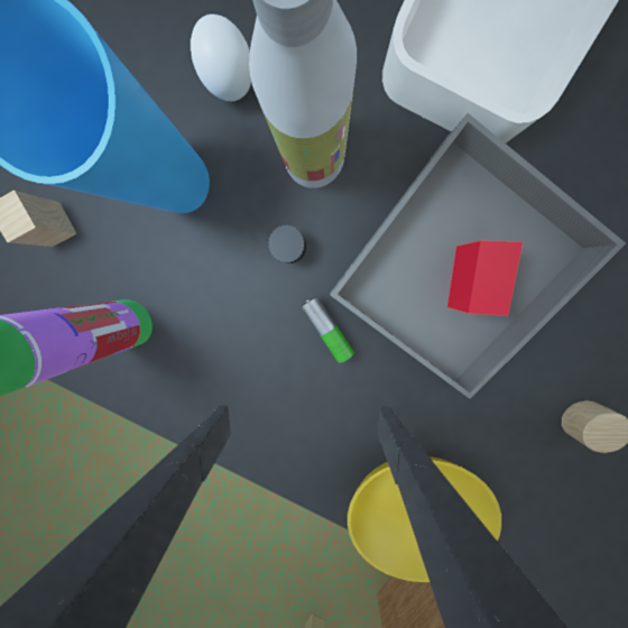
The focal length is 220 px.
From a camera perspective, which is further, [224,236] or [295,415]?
[295,415]

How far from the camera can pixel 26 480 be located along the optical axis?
1278mm

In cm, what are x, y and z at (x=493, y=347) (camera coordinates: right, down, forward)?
(16.6, 3.0, 20.4)

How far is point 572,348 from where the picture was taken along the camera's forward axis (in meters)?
0.21

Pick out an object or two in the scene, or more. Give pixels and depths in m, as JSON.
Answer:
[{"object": "bottle", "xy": [305, 83], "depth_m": 0.099}, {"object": "battery", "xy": [328, 329], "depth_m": 0.203}, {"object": "bowl", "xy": [390, 524], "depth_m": 0.249}, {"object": "cup", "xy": [75, 110], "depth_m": 0.144}, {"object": "block", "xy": [485, 277], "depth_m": 0.169}, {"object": "tray", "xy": [453, 216], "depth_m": 0.193}]

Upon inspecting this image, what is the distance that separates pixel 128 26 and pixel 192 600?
238.4 cm

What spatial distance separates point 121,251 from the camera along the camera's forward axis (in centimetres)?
22.2

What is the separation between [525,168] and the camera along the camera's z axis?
0.16 metres

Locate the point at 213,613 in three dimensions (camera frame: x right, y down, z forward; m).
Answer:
(-0.617, 1.843, 1.364)

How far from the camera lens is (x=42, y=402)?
117.3cm

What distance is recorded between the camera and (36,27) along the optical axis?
0.11 m

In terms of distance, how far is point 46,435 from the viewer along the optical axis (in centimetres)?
121.0

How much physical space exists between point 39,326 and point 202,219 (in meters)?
0.14

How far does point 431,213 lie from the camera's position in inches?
7.63

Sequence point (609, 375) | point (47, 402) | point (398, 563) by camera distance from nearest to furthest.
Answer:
point (609, 375) < point (398, 563) < point (47, 402)

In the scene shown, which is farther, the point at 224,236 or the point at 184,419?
the point at 184,419

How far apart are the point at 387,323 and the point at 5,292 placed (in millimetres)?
406

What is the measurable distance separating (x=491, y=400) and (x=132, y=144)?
0.34 metres
